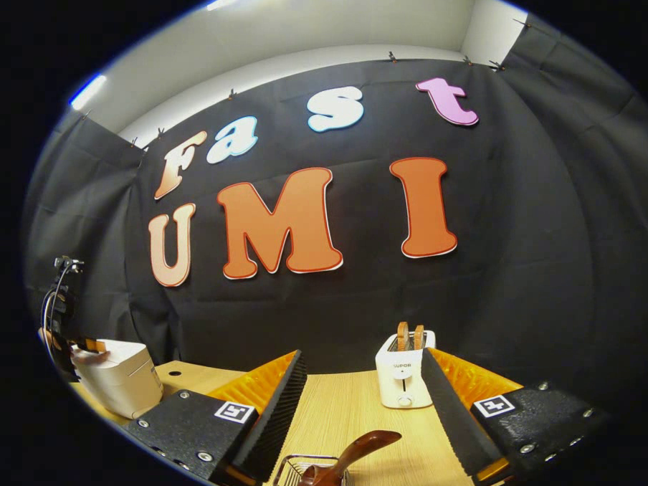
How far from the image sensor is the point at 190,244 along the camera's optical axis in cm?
76.1

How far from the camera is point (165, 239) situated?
80.3 cm

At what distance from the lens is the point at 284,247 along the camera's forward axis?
682 millimetres

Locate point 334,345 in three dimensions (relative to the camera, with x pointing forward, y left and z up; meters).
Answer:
(0.654, -0.024, -0.365)

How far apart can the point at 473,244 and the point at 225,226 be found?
2.627 ft

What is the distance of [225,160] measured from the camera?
30.60 inches

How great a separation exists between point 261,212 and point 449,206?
1.902 ft

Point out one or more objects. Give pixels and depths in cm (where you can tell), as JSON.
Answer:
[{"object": "black cloth wall", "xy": [542, 274], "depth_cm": 43.3}, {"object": "wire chopstick holder", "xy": [297, 472]}]

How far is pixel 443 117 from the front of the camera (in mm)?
615

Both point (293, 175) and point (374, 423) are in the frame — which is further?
point (293, 175)

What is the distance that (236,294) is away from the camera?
71.0cm

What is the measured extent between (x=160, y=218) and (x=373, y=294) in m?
0.937

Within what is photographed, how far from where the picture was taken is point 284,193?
693 millimetres

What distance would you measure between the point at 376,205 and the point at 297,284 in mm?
352

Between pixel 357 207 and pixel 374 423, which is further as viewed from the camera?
pixel 357 207

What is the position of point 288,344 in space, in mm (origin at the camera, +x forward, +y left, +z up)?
(680, 126, -372)

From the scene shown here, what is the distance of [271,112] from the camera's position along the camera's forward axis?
78.3 centimetres

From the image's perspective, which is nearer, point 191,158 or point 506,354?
point 506,354
